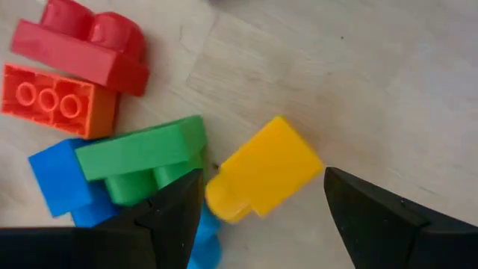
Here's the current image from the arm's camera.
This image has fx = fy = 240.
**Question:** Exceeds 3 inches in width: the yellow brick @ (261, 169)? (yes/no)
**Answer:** no

